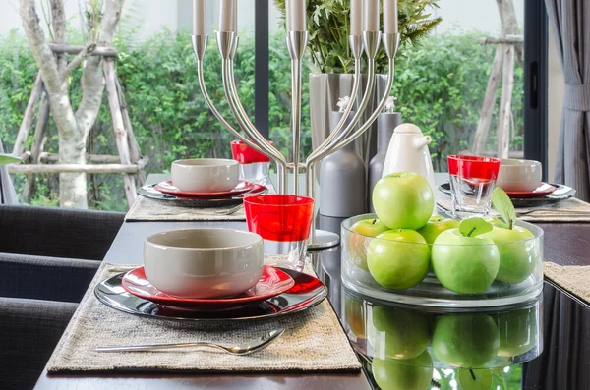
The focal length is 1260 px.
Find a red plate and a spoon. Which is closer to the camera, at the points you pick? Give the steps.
Red plate: at (257, 293), depth ≈ 154.9 cm
Spoon: at (231, 351), depth ≈ 139.6 cm
Depths: 139.6 < 154.9
Closer: spoon
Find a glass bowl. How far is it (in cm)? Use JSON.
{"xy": [451, 271], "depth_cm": 152.9}
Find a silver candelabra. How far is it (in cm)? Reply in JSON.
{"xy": [296, 69], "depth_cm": 194.2}
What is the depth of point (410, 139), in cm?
211.2
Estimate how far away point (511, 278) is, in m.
1.575
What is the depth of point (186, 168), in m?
2.414
